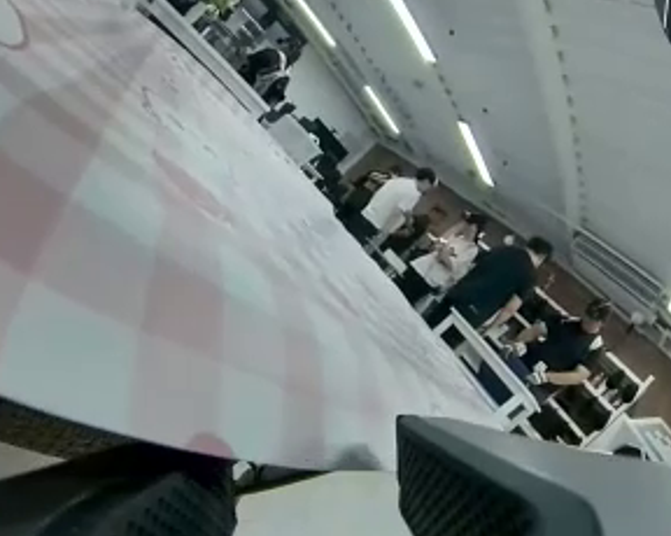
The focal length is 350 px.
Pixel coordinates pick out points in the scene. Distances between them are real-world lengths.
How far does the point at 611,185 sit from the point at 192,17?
3768 millimetres

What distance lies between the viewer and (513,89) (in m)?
3.15

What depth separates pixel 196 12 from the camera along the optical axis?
1256 mm

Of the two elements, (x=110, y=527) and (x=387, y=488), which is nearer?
(x=110, y=527)

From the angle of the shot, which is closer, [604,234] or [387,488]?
[387,488]

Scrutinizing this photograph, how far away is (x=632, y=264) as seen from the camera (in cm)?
330.8

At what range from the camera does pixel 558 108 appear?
2693mm

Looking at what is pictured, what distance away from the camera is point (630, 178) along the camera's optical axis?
2.66 meters

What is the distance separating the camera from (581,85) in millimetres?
2393

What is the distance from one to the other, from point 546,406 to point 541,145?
2.83 m

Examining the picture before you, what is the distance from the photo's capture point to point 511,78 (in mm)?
3036

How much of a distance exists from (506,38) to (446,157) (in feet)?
7.37

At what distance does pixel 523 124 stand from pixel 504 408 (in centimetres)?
306.0

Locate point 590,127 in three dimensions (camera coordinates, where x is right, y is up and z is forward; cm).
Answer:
(231.5, 122.1, 267.0)

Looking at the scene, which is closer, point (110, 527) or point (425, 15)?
point (110, 527)

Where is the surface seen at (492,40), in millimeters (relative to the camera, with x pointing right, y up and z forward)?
(1523, 2113, 2816)

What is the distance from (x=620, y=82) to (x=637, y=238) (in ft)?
6.02

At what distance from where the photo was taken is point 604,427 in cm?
301.3

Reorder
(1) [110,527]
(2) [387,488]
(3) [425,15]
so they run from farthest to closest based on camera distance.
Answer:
(3) [425,15], (2) [387,488], (1) [110,527]

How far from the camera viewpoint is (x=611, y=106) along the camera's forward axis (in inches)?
89.67

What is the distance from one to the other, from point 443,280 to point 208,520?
333.0 cm

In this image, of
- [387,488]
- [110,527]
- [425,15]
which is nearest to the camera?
[110,527]

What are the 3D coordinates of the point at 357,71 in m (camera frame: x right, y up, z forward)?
(0.329, 2.646, 4.323)
